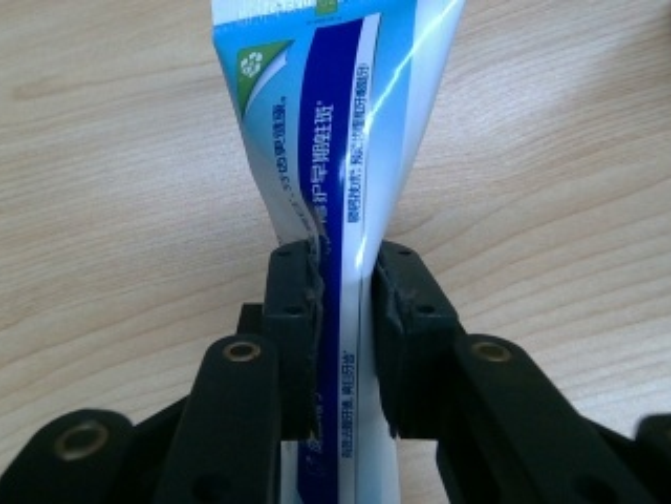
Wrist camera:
Please compare point 334,408 and point 1,240 and say which is nearer to the camera. Reply in plain English.
Answer: Point 334,408, it seems.
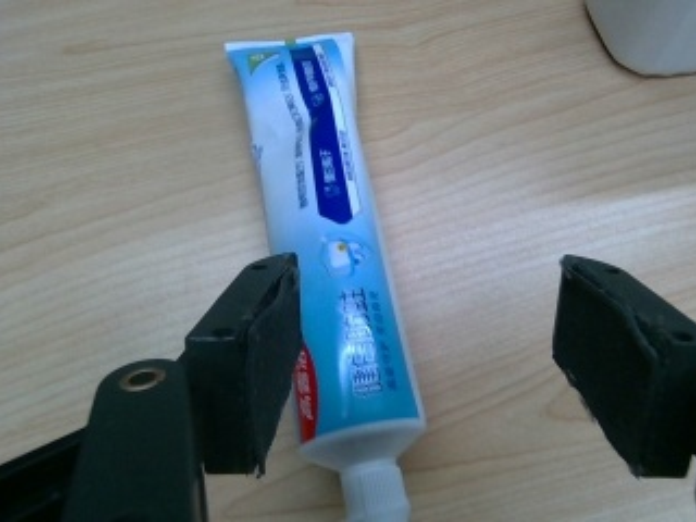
Please compare point 133,42 and point 655,327 and say which is nearer to the camera. Reply in plain English.
Answer: Point 655,327, it seems.
